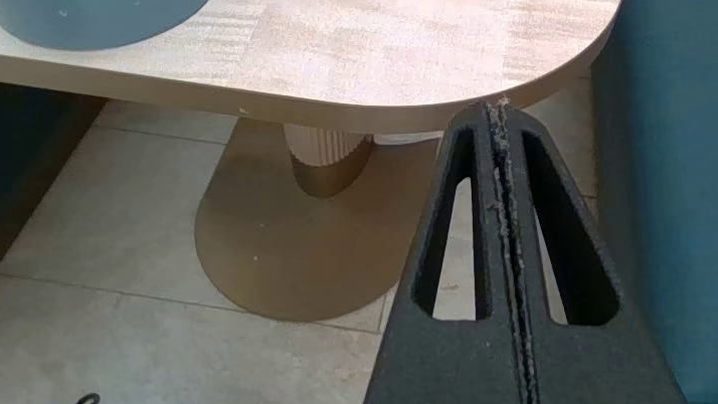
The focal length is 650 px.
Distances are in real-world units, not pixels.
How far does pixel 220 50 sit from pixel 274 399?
2.410 ft

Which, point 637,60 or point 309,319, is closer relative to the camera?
point 637,60

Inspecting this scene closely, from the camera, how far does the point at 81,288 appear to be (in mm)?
1081

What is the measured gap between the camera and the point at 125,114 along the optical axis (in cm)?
130.5

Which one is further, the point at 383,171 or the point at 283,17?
the point at 383,171

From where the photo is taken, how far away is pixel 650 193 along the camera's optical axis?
0.681 m

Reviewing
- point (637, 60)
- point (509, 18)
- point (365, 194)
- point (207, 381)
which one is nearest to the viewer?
point (509, 18)

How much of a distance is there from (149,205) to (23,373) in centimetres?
31.3

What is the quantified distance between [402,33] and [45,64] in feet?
0.576

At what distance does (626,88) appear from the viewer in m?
0.803

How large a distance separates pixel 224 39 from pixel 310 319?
74.7 cm

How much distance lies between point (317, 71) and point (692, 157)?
1.732ft

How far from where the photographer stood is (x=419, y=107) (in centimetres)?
30.6

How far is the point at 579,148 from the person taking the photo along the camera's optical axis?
3.887 feet

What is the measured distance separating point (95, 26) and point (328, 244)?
0.812 metres

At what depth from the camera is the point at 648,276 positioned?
0.631 m

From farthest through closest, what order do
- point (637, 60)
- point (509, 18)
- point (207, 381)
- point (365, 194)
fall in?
point (365, 194)
point (207, 381)
point (637, 60)
point (509, 18)

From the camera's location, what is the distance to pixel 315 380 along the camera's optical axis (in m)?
0.984

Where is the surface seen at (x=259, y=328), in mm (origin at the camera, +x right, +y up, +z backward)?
(-148, -192, -1036)

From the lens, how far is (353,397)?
0.978 metres

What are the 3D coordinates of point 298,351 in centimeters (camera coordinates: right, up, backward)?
(-8.8, -22.3, -101.1)

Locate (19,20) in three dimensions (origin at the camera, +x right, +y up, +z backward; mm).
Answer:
(-157, 85, -314)

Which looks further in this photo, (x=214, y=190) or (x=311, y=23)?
(x=214, y=190)
